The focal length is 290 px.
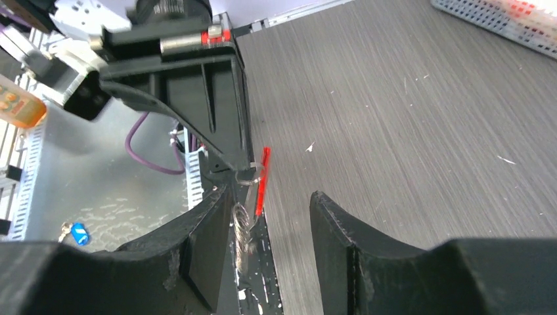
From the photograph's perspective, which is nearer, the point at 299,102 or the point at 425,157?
the point at 425,157

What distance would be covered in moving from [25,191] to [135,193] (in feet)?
0.861

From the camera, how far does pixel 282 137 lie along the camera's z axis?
0.512 m

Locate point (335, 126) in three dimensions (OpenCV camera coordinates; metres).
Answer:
(0.107, -0.060, 0.498)

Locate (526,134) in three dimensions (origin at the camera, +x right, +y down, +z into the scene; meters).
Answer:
(0.382, -0.040, 0.426)

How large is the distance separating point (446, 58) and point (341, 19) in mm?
224

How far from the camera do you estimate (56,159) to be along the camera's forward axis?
59.8 centimetres

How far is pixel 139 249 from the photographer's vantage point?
0.072 m

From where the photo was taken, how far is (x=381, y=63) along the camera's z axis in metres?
0.532

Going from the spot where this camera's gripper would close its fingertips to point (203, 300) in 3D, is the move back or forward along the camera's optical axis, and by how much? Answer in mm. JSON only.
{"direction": "back", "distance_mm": 55}

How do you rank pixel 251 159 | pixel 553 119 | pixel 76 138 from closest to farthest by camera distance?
pixel 251 159 < pixel 553 119 < pixel 76 138

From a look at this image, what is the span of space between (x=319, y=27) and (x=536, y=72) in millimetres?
388

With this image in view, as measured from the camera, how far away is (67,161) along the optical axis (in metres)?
0.589

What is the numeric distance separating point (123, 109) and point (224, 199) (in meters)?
0.593

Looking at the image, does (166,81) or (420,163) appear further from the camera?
(420,163)

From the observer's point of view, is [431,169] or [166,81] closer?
[166,81]

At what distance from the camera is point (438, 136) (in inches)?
17.85

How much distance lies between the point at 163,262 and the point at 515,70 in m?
0.618

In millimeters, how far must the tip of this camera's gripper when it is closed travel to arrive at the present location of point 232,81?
100

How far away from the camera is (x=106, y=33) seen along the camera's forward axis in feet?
0.623

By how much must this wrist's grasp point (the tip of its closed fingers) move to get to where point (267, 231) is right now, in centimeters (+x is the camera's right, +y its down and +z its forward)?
(-1.0, 9.4, 30.0)

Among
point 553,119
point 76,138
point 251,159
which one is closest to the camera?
point 251,159

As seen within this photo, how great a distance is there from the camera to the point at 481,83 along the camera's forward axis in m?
0.475

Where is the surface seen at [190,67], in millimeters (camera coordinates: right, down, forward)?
(-60, -66, 201)

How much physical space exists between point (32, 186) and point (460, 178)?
79.5cm

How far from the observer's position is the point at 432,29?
54.0 centimetres

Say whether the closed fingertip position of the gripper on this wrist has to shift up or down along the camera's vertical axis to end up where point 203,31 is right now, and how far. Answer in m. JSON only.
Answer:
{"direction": "up", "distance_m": 0.106}
